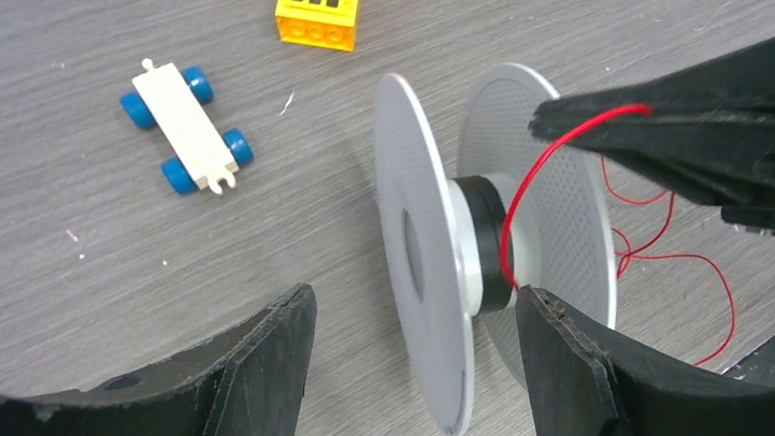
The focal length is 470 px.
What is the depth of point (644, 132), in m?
0.148
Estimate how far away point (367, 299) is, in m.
0.355
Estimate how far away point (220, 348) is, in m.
0.093
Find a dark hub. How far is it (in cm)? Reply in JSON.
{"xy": [490, 244], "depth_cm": 23.3}
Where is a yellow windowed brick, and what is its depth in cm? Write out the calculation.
Pixel: (318, 8)
Edges: (277, 7), (356, 16)
Size in pixels = √((356 - 277)² + (16 - 7)²) = 80 px
True size ≈ 6.4 cm
Depth = focal length · true size / size in pixels = 470 · 6.4 / 80 = 37.6 cm
